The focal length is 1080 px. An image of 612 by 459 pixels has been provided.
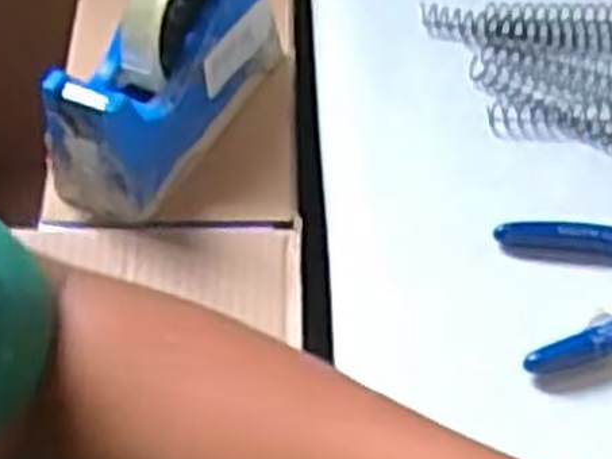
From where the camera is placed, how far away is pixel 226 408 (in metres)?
0.319

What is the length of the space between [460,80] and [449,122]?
27 mm

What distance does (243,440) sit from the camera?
31.4cm

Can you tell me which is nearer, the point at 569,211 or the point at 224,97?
the point at 569,211

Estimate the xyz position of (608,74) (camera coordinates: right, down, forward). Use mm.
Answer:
(148, -76, 518)

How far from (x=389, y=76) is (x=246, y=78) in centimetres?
16.7

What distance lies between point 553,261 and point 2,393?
23.4 cm

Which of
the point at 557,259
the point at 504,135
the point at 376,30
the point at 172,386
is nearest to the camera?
the point at 172,386

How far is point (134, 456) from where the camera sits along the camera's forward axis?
12.66 inches

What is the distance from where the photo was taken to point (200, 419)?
12.51 inches

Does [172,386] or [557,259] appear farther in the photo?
[557,259]

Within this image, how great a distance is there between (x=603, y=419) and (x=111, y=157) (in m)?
0.300

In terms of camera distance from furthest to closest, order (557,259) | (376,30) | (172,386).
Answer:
1. (376,30)
2. (557,259)
3. (172,386)

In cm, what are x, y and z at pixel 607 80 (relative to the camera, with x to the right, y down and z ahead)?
(14.7, -7.3, 51.5)

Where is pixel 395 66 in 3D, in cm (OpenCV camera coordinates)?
(4.4, -8.1, 53.1)

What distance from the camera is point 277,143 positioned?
68.1cm

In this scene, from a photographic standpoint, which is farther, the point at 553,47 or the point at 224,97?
the point at 224,97

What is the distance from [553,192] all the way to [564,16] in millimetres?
114

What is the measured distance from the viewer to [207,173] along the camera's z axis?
65.2 cm

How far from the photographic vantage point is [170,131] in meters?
0.599

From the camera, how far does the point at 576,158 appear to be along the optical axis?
1.608ft

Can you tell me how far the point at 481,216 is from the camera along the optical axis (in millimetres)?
462

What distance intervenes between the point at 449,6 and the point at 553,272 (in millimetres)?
158
